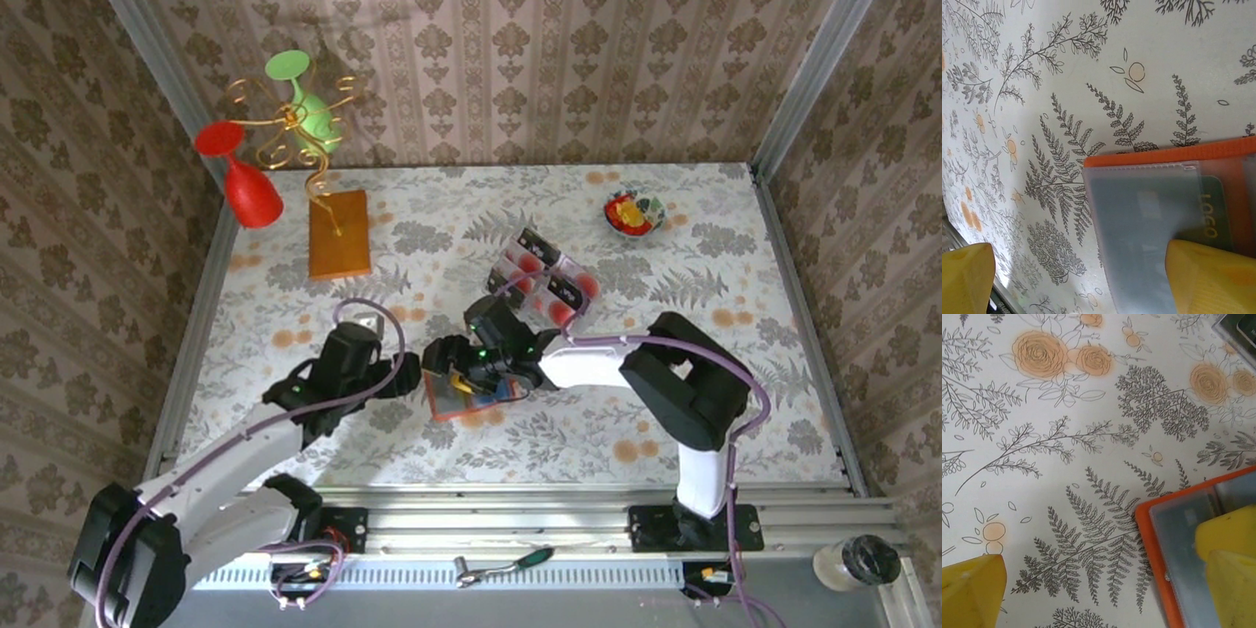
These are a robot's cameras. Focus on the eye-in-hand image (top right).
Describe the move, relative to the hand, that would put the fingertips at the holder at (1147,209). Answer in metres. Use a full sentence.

Using the gripper's own axes, the move from the fingertips to the holder at (1147,209) is 0.026 m to the right, 0.012 m up and 0.010 m forward.

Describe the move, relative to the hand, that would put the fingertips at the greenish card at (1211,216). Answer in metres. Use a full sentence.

Using the gripper's own axes, the move from the fingertips to the greenish card at (1211,216) is 0.042 m to the right, 0.019 m up and 0.003 m back.

